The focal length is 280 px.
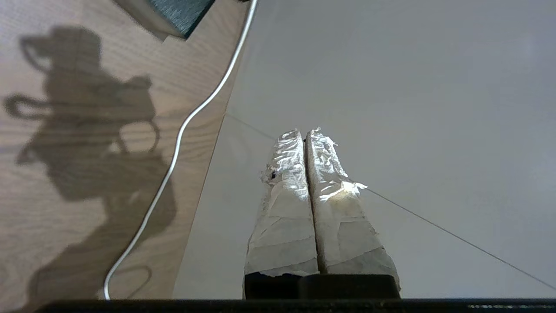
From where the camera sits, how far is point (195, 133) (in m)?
0.567

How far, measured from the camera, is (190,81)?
20.33 inches

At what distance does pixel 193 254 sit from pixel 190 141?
29.2cm

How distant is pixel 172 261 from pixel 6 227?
0.349 meters

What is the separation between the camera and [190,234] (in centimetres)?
68.0

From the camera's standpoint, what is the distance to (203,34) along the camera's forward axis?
1.635 feet

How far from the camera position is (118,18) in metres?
0.398

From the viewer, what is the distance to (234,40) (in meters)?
0.545

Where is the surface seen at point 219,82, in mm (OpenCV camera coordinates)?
(-123, -151, 560)

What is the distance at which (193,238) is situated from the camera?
2.216 feet

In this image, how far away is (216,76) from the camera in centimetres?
54.9

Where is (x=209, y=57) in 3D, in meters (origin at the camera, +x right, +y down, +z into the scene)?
(-0.134, -0.190, 0.524)

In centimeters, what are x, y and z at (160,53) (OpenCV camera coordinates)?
(-19.9, -17.4, 45.8)

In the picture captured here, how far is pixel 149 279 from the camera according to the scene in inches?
25.56
